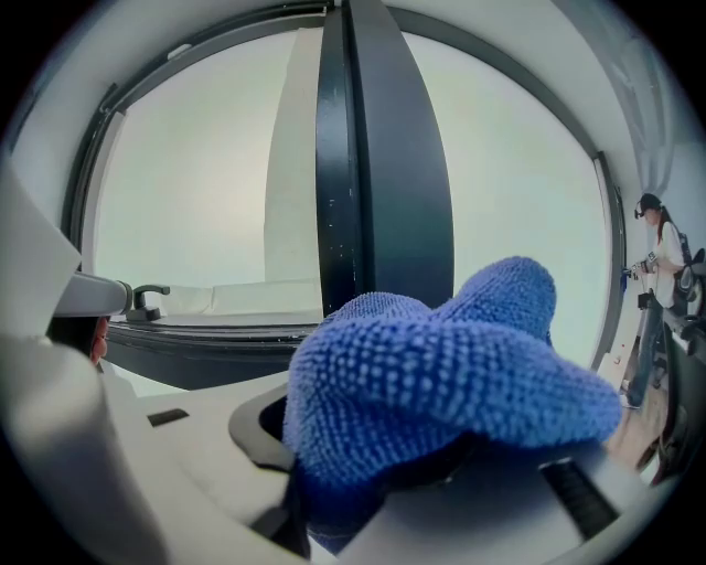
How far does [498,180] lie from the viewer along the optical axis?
247mm

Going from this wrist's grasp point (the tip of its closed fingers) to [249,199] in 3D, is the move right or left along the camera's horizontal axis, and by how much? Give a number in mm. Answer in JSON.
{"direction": "left", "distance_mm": 156}

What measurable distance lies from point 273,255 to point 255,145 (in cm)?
19.6

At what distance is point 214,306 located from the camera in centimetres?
22.7

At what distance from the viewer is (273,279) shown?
0.770 ft

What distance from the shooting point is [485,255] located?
0.858ft

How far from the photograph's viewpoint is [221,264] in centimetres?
22.4

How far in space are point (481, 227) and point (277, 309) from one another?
14.80 inches

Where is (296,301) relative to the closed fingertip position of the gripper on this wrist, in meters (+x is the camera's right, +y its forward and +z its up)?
(-0.081, 0.134, 0.024)

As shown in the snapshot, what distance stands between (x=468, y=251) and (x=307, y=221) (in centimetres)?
27.2

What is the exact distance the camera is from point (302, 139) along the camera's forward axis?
0.703 feet

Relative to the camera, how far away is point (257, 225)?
0.224m

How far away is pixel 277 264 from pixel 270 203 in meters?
0.093

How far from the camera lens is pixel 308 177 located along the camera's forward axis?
22.3 centimetres

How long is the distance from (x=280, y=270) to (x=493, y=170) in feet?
1.463

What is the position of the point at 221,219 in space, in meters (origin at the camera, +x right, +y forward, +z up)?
(-0.215, 0.216, 0.102)

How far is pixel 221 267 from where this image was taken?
0.224 meters

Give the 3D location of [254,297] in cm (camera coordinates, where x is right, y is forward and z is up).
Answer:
(-15.5, 23.4, -2.3)

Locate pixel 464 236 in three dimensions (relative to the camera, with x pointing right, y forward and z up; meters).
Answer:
(0.191, 0.254, 0.079)

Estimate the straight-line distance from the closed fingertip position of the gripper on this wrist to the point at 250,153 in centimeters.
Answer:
32.9

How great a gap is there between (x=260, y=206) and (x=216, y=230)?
85 mm
